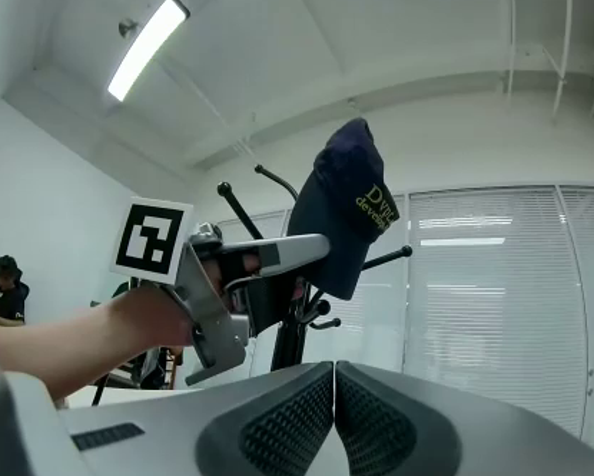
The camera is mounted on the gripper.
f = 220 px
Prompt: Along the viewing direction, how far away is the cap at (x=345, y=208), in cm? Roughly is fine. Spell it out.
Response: Twenty-two centimetres.

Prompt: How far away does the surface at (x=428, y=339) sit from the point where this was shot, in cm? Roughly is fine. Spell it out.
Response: One hundred four centimetres.

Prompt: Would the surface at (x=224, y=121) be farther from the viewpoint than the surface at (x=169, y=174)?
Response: No.

